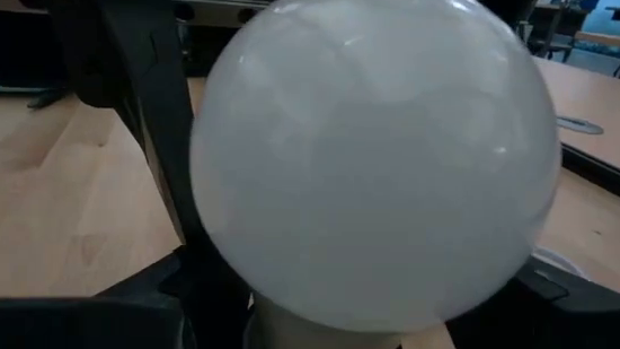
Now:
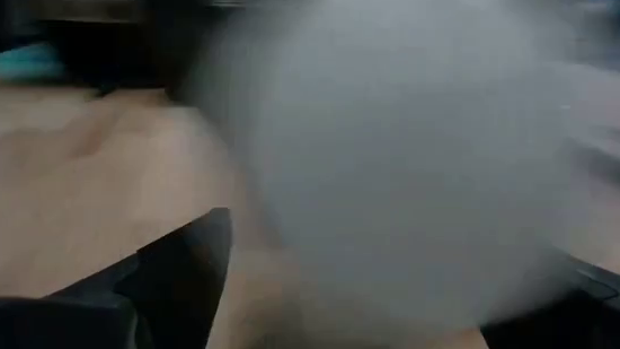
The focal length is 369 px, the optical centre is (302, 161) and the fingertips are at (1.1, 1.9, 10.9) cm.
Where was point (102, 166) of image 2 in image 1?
[47, 179]
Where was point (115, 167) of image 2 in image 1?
[61, 180]
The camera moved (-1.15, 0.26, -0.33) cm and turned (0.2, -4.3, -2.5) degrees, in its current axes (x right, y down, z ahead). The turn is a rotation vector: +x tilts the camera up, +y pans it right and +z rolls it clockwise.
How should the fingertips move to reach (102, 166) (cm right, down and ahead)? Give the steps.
Match in image 1: (47, 179)
Lens distortion: small
Without the rotation = (47, 179) rotated by (-0.2, 4.3, 2.5) degrees = (85, 169)
Shift in x = 85 − 102 = -17 px
Pixels from centre = 85 − 302 = -217 px
Depth = (focal length × move right − pixels from centre × move ahead) / shift = (369 × (-1.15) − (-217) × (-0.33)) / (-17) = (-424.35 − 71.61) / (-17) = -495.96 / (-17) = 29.2 cm
Right of the camera ≈ -16.0 cm
Down from the camera ≈ 0.4 cm
From the fingertips = (right, down, depth) − fingertips = (-16.0, 0.4, 29.2) − (1.1, 1.9, 10.9) = (-17.1, -1.5, 18.3) cm
Between the fingers? no
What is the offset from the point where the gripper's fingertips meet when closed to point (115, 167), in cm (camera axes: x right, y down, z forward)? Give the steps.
Match in image 1: (61, 180)
Lens distortion: small, but the shift is too small to rely on once the turn is undone
Estimated depth ≈ 30.0 cm
Right of the camera = (x − centre x) × depth / focal length = (115 − 302) × 30.0 / 369 = -15.2 cm
Down from the camera = (y − centre y) × depth / focal length = (167 − 161) × 30.0 / 369 = 0.5 cm
From the fingertips = (right, down, depth) − fingertips = (-15.2, 0.5, 30.0) − (1.1, 1.9, 10.9) = (-16.3, -1.4, 19.1) cm
Between the fingers? no
